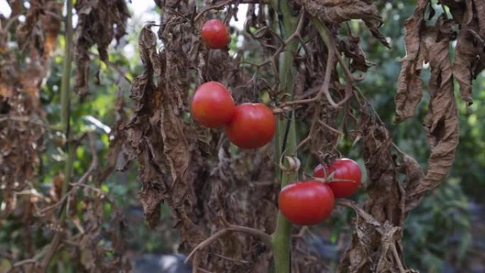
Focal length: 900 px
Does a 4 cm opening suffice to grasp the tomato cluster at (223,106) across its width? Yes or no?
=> no
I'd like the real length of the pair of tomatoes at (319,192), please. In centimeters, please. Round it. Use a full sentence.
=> End to end, the pair of tomatoes at (319,192) spans about 10 cm.
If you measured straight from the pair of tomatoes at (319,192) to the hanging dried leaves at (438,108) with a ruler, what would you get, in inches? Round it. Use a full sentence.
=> The 3D distance between the pair of tomatoes at (319,192) and the hanging dried leaves at (438,108) comes to 7 in.
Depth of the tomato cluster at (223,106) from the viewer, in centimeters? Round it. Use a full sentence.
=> The distance from the camera to the tomato cluster at (223,106) is 96 cm.
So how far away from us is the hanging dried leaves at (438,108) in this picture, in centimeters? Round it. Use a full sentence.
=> Measured from the camera, the hanging dried leaves at (438,108) is 100 cm away.
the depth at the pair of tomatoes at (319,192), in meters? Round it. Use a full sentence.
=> The range from the camera to the pair of tomatoes at (319,192) is 0.95 m.
